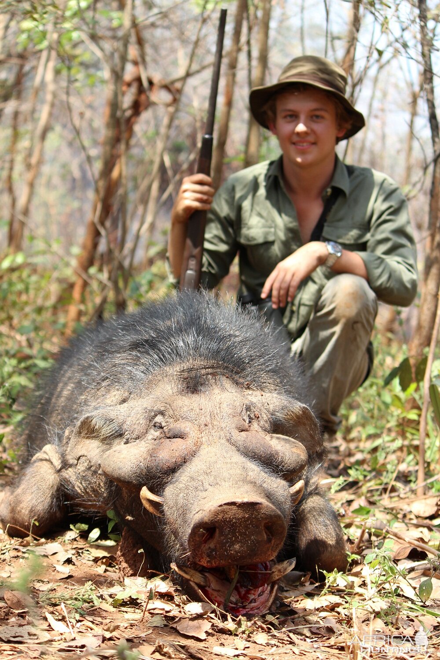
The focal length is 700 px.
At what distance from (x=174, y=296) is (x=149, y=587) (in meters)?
1.47

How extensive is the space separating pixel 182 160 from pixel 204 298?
7934 millimetres

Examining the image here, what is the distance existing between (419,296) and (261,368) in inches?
124

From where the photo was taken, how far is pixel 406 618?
252cm

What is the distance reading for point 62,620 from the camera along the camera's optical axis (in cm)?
228

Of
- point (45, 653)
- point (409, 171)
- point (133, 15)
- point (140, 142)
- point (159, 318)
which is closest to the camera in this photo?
point (45, 653)

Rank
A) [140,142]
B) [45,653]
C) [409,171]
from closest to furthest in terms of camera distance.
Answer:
[45,653], [409,171], [140,142]

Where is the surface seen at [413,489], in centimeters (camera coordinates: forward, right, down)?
(387, 106, 88)

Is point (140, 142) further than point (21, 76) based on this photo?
Yes

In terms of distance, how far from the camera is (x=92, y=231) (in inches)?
253

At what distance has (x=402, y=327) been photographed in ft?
17.6

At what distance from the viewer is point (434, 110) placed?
4090mm

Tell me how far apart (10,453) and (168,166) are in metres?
3.18

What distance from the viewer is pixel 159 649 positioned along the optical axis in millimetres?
2094

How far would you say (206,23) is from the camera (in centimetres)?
690

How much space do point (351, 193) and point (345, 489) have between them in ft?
6.03

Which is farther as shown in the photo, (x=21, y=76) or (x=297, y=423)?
(x=21, y=76)

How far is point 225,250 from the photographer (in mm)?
4586

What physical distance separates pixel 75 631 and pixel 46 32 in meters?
4.71

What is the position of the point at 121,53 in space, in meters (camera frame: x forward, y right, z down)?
(5.31, -0.74, -2.09)

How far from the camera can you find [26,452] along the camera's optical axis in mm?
3742

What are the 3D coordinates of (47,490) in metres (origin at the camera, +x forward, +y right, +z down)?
(3.21, -0.79, 0.73)

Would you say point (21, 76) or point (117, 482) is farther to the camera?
point (21, 76)
